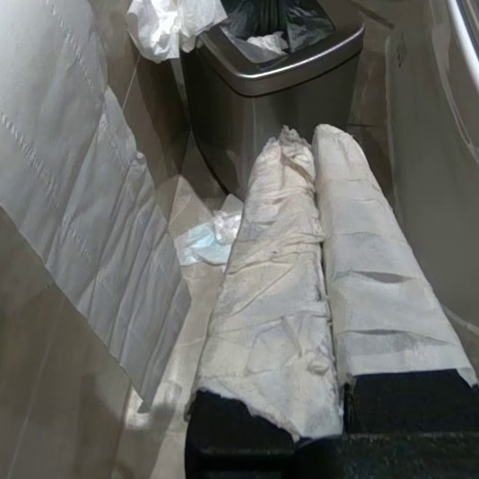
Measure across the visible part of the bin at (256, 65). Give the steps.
Actual span ~ 21.3 cm
Edge pixels: (183, 77), (360, 49)
Apparent span = sqrt((360 - 183)**2 + (77 - 49)**2) = 179 px
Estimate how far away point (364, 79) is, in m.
1.018
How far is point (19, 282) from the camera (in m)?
0.413
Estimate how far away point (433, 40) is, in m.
0.516
